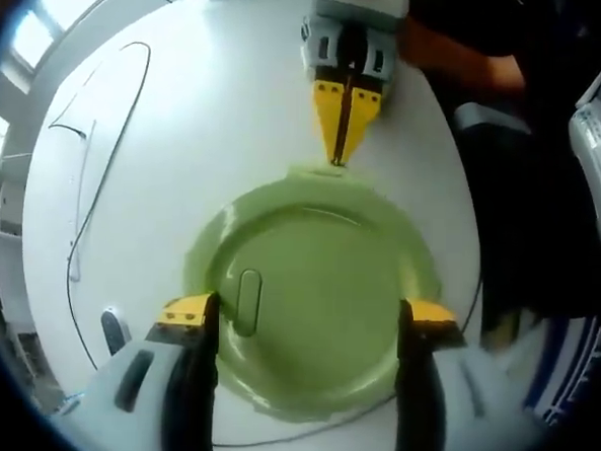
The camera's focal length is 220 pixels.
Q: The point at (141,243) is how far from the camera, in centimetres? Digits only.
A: 20.2
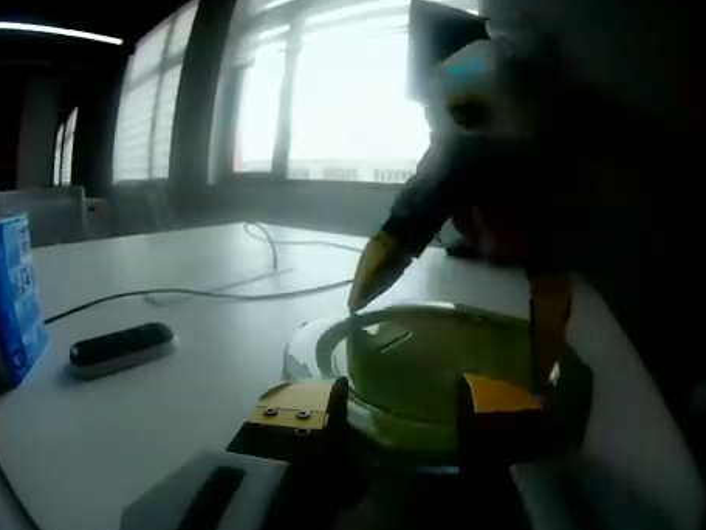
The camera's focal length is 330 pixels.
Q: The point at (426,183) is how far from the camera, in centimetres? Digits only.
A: 20.8
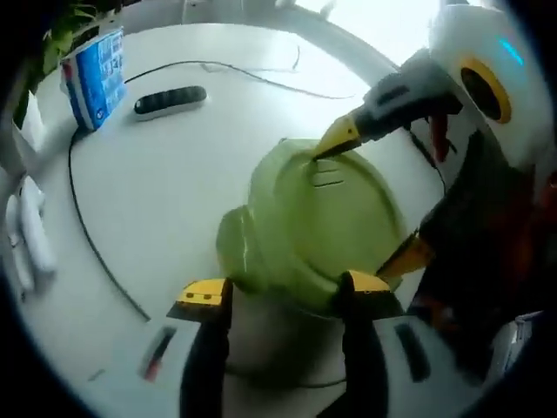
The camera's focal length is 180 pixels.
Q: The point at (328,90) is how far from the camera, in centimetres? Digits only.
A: 45.2
